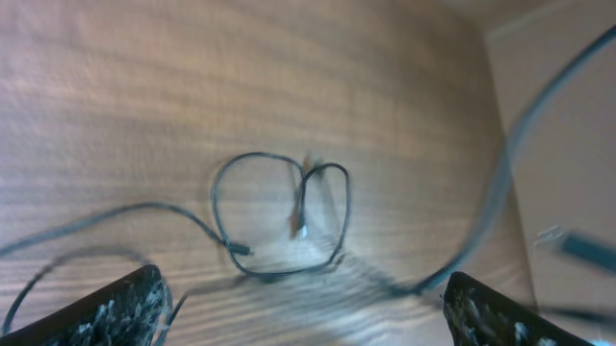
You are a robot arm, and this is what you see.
Q1. From the camera, how far is pixel <371, 192>?
A1. 46.4 centimetres

Q2. pixel <301, 214> further from lens than pixel <201, 133>
A2. Yes

Q3. Camera distance of pixel <577, 176>?
A3. 71.9 centimetres

Q4. What is the distance between the camera and pixel <417, 158>?
A4. 55.6 centimetres

